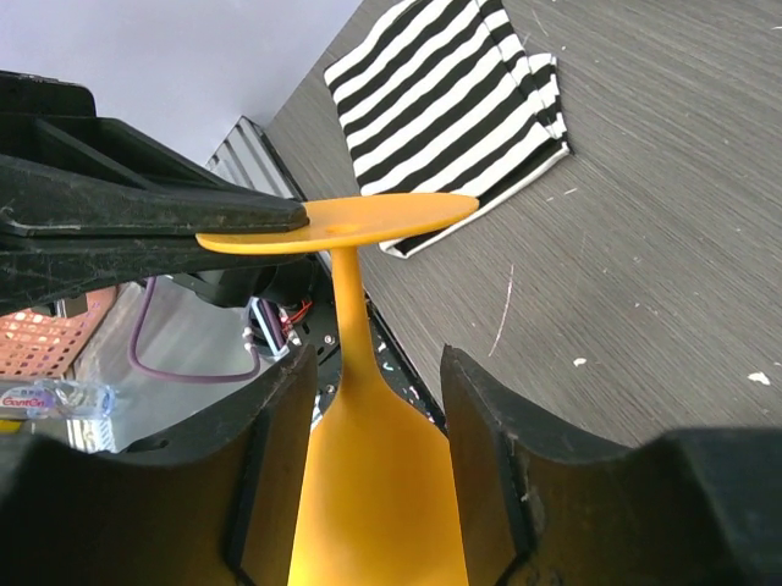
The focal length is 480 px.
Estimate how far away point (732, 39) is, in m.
0.340
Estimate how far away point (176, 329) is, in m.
0.682
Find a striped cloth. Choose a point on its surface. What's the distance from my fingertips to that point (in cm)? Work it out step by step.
Where the fingertips would meet: at (377, 356), depth ≈ 14.9 cm
Striped cloth: at (446, 109), depth ≈ 47.0 cm
Ahead = object depth − fingertip depth = 47.0 − 14.9 = 32.1 cm
Right of the fingertips ≈ 6.3 cm
Down from the fingertips ≈ -20.4 cm
Straight-line distance = √(ahead² + right² + down²) = √(32.1² + 6.3² + (-20.4)²) = 38.6 cm
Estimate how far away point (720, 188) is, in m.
0.325
